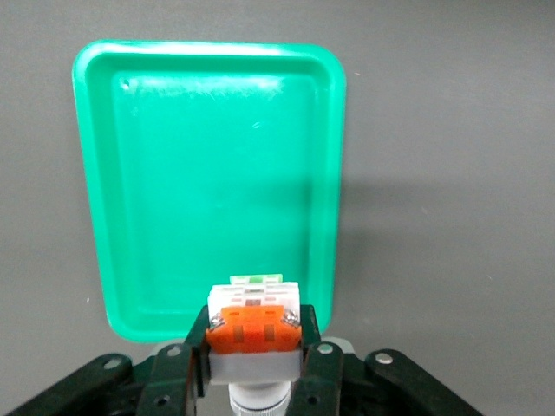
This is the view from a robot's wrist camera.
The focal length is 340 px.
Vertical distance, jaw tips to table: 0.238 metres
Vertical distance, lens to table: 0.379 metres
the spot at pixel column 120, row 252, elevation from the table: 0.015 metres
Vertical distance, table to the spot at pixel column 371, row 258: 0.000 metres
